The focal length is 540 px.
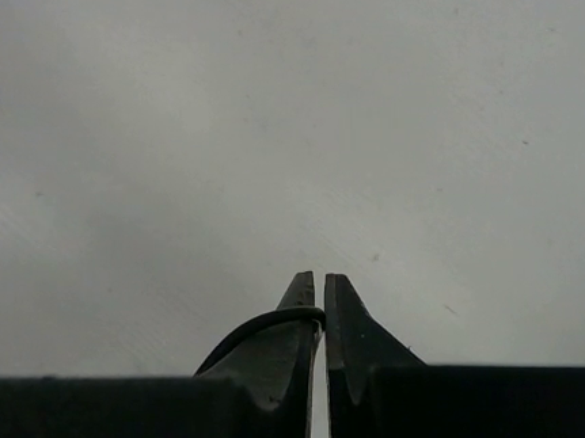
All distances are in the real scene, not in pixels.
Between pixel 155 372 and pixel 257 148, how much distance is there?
158 mm

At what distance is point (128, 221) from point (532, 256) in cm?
27.5

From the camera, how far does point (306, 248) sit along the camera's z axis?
1.166 ft

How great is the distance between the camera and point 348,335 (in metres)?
0.096

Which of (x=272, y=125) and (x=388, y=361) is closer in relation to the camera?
(x=388, y=361)

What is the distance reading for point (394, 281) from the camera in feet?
1.175

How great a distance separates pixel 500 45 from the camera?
14.56 inches

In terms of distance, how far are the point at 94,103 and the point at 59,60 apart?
1.44 inches

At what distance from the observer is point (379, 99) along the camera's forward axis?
36.3 cm

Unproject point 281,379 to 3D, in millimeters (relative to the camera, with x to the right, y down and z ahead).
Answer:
(-1, 23, 77)

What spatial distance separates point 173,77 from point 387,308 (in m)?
0.210

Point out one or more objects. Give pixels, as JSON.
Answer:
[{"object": "cable", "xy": [247, 328]}]

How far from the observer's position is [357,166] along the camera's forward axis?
14.17 inches

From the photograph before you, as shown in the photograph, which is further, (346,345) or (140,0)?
(140,0)

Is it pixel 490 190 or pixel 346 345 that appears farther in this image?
pixel 490 190

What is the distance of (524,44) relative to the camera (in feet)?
1.217

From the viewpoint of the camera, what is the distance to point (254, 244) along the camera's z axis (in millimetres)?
354

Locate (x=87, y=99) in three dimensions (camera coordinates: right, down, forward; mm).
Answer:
(-133, -78, 351)
